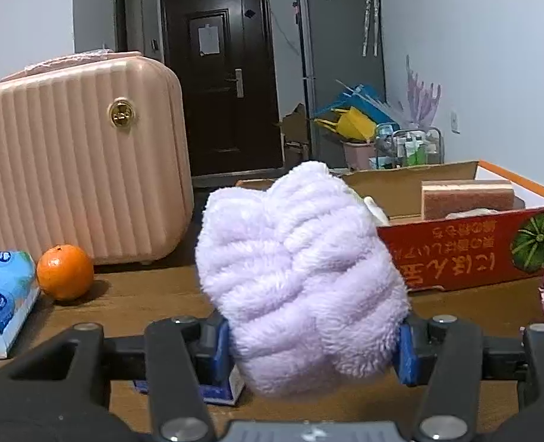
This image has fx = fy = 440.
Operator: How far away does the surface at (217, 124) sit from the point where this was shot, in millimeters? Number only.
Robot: 4695
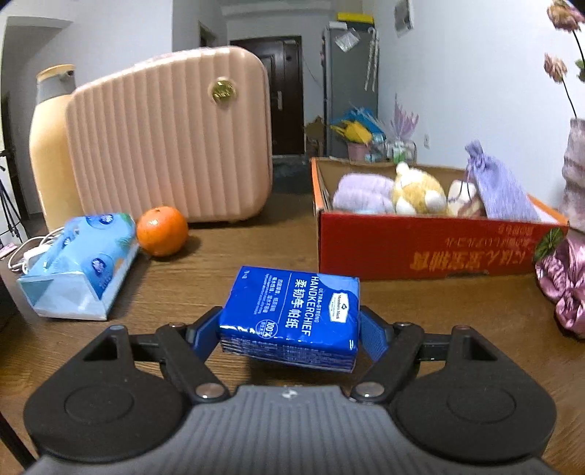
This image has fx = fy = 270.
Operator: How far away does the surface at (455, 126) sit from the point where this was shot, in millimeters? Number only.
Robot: 1194
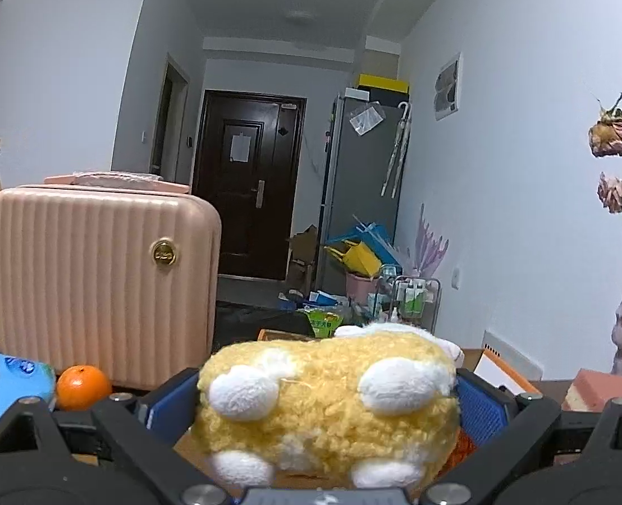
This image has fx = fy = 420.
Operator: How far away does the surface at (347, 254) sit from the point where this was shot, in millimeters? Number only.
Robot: 2739
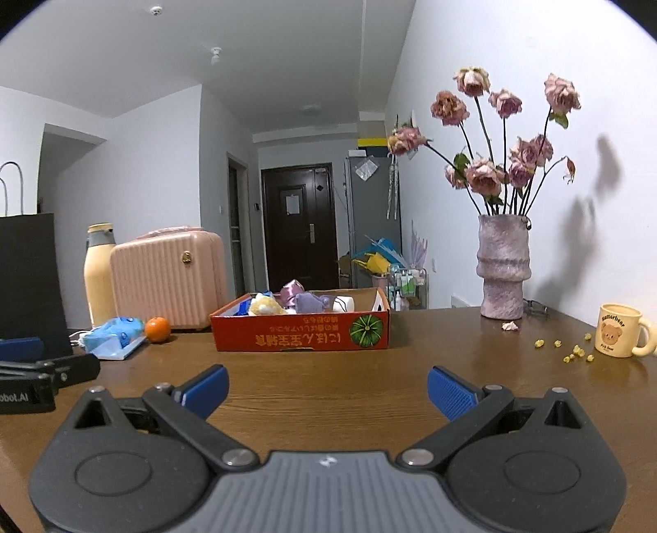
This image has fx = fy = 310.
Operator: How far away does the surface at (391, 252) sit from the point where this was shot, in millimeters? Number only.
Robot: 2591
